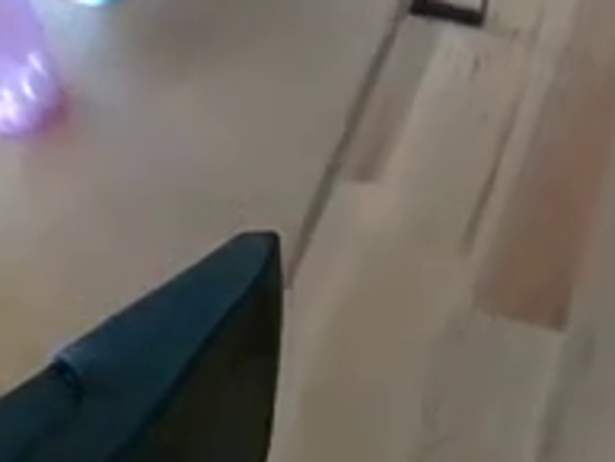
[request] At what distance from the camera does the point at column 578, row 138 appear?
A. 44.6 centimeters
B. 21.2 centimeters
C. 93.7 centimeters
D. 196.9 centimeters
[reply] A. 44.6 centimeters
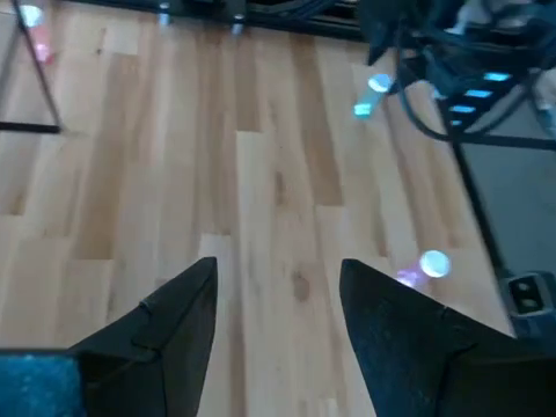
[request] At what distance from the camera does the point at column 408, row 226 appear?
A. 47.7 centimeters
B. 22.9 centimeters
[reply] A. 47.7 centimeters
